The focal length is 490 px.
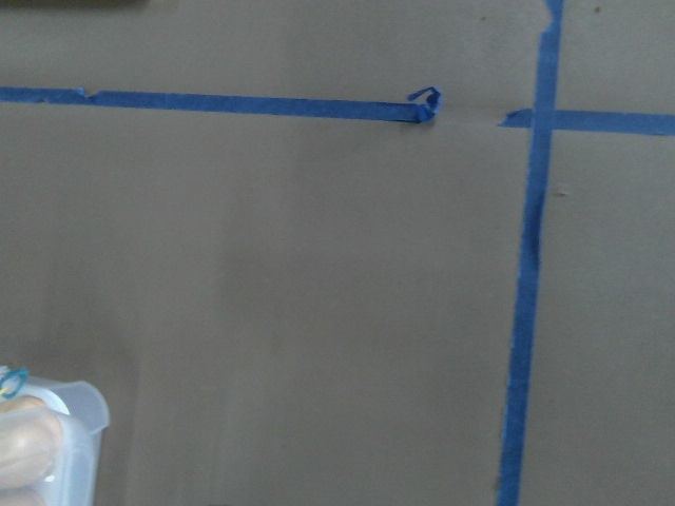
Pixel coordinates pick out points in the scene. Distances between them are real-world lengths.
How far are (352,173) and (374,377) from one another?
0.106 metres

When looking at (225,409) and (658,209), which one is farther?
(225,409)

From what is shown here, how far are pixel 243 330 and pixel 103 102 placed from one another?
163 mm

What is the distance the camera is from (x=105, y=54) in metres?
0.295

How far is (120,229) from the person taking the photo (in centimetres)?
28.2

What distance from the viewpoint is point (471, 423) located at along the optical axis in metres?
0.234

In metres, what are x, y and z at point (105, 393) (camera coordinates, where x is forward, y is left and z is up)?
(0.273, 0.130, -0.080)

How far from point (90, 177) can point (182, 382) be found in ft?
0.437

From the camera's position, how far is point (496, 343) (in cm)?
23.5

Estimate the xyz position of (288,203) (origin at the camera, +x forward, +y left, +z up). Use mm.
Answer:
(262, 27, 26)

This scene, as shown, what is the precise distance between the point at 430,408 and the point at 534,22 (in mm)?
199

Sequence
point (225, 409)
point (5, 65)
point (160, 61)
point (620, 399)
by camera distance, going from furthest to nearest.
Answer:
point (5, 65) > point (160, 61) > point (225, 409) > point (620, 399)

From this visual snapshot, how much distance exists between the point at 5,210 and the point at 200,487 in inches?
8.05

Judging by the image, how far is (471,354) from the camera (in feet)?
0.776

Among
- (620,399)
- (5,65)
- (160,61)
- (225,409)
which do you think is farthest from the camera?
(5,65)

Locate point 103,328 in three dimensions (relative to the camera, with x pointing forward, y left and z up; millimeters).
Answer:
(277, 134, -44)

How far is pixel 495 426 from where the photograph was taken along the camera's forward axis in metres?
0.231

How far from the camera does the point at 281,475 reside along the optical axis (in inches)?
9.85

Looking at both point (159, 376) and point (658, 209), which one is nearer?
point (658, 209)

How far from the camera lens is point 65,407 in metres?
0.252

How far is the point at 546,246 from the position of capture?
0.234m

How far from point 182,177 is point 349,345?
0.133m
